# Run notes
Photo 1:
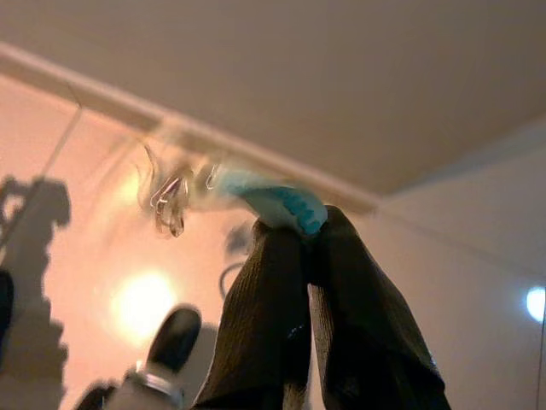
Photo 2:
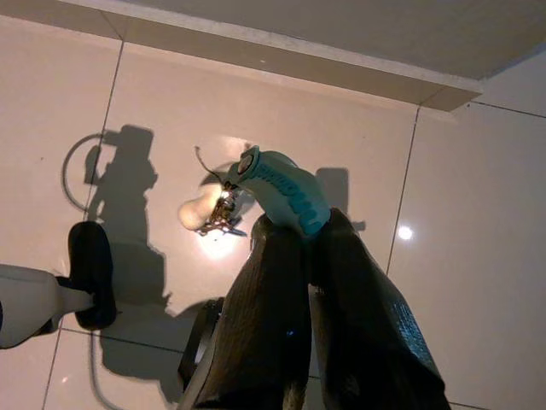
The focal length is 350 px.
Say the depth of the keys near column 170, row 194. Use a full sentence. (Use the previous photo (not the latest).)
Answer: The camera is separated from the keys near column 170, row 194 by 69.9 cm.
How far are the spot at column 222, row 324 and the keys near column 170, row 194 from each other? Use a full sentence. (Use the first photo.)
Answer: The distance separating the spot at column 222, row 324 and the keys near column 170, row 194 is roughly 66.3 cm.
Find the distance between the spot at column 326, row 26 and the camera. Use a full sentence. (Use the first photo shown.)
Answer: From the lens, the spot at column 326, row 26 is about 33.6 cm away.
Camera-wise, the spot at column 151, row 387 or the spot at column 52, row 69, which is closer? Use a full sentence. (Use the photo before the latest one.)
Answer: The spot at column 151, row 387 and the spot at column 52, row 69 differ in depth, and the closer of them is the spot at column 151, row 387.
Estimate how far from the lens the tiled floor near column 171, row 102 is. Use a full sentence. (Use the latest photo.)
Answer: The distance between the lens and the tiled floor near column 171, row 102 is 64.5 cm.
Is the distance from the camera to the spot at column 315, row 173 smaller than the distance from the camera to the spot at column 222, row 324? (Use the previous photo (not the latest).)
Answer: no
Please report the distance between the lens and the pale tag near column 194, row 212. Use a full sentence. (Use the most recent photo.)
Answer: The camera sees the pale tag near column 194, row 212 at a depth of 61.7 cm.
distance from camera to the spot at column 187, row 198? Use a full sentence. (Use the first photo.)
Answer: The spot at column 187, row 198 lies at roughly 70.5 cm from the camera.
